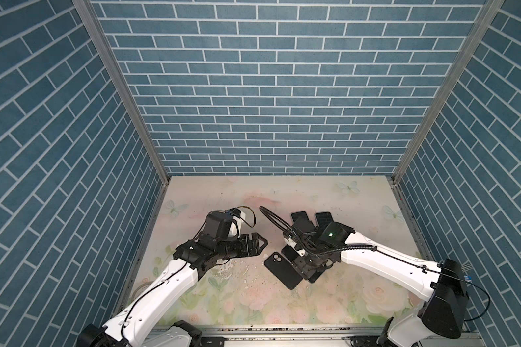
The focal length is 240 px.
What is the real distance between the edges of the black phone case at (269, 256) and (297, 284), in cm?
15.1
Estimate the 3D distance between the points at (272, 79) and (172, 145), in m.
0.55
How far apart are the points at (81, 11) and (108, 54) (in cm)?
11.8
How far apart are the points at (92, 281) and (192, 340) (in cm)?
39.3
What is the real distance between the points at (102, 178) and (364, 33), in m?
0.97
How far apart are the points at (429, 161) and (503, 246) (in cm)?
44.2
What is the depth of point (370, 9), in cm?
73.2
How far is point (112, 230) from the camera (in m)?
0.86
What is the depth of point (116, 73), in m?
0.85
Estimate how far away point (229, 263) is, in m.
0.94
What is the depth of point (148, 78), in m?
0.89
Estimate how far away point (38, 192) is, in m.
0.58
